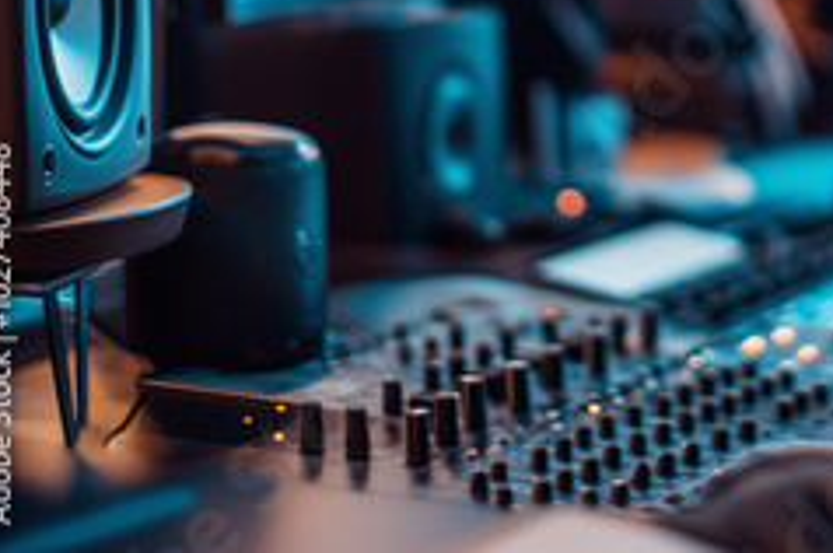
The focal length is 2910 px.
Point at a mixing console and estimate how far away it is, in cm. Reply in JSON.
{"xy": [684, 390], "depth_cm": 143.1}
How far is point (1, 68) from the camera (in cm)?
131.4
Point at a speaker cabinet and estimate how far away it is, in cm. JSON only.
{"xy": [379, 110], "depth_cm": 183.4}
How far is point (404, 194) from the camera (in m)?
1.845
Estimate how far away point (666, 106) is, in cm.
237.0
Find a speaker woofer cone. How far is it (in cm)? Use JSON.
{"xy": [85, 1], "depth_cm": 140.1}
